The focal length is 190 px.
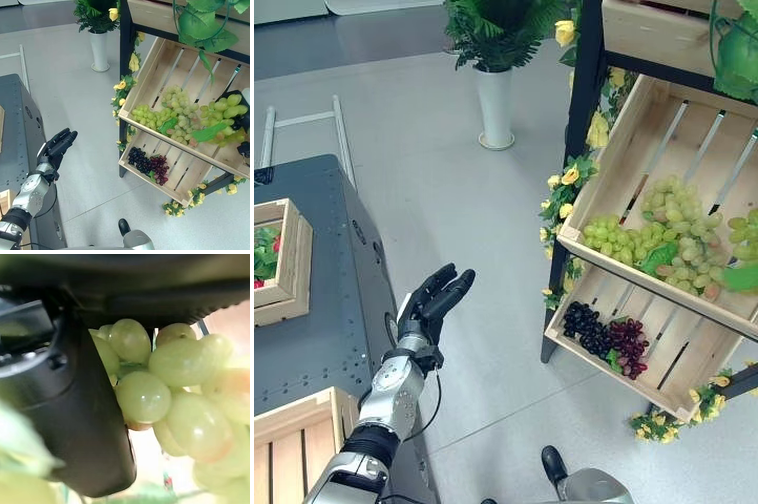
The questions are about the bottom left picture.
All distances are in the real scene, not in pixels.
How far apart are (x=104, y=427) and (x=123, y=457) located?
19 millimetres

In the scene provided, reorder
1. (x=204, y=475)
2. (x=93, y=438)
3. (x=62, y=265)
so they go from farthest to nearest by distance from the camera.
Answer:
(x=204, y=475) → (x=93, y=438) → (x=62, y=265)

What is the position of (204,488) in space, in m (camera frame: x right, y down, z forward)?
(0.042, 0.059, 0.102)

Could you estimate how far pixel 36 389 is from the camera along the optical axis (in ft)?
0.171

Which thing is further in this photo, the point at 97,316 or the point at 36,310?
the point at 97,316

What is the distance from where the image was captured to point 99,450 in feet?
0.229

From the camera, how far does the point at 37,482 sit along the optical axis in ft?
0.233

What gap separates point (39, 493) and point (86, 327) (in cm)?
6.7

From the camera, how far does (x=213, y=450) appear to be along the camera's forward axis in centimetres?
8.3

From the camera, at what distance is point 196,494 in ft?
0.455

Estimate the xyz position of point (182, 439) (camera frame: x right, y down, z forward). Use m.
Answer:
(0.025, 0.027, 0.085)

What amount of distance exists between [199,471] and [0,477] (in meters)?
0.090

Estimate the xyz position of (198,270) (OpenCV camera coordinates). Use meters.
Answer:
(0.017, -0.025, 0.045)

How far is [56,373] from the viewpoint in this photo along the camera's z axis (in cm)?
5.1

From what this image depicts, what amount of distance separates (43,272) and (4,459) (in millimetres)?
62

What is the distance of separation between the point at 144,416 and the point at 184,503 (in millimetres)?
85

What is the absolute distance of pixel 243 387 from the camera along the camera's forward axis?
0.274 feet

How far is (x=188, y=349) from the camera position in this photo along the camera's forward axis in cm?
8.1

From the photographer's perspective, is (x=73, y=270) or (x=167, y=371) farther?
(x=167, y=371)

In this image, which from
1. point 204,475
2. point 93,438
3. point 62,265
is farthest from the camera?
point 204,475

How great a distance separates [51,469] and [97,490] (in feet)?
0.080

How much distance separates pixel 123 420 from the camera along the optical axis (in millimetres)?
82

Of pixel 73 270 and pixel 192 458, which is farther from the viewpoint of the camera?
pixel 192 458
